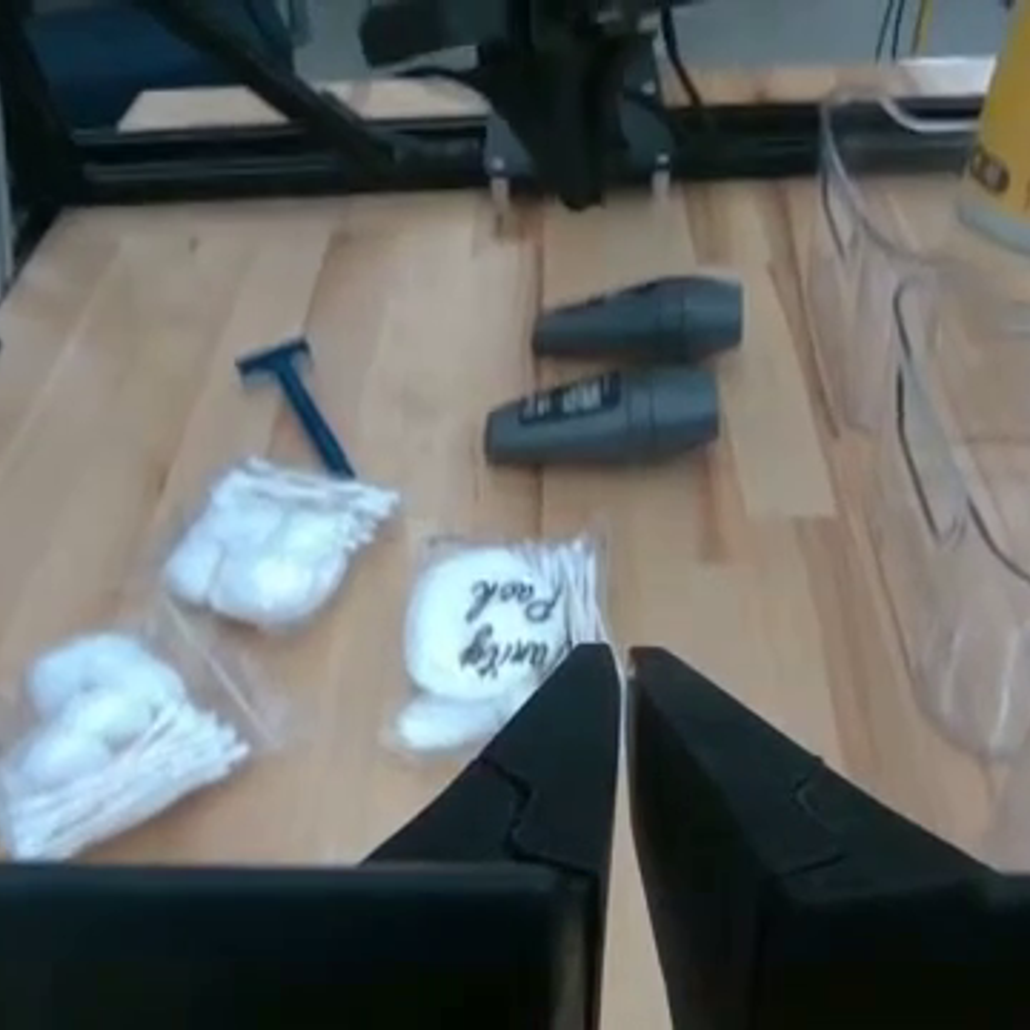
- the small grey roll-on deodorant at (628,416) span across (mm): 38
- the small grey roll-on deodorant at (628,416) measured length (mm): 106
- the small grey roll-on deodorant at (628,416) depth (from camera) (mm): 420
